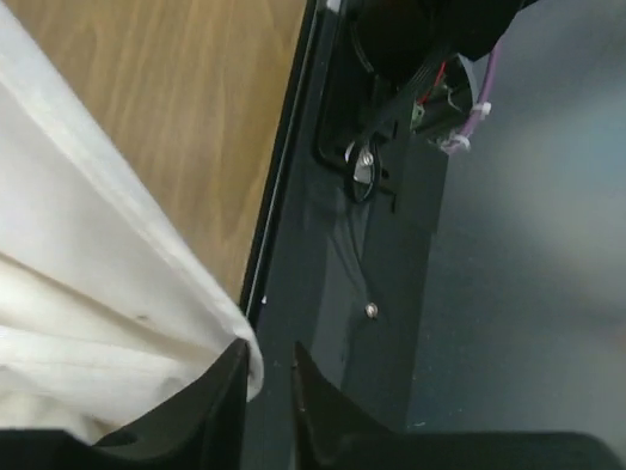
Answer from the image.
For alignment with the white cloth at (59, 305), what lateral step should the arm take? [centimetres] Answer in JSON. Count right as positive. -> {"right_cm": -8.7}
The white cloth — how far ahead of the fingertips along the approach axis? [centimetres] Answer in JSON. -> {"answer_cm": 3.7}
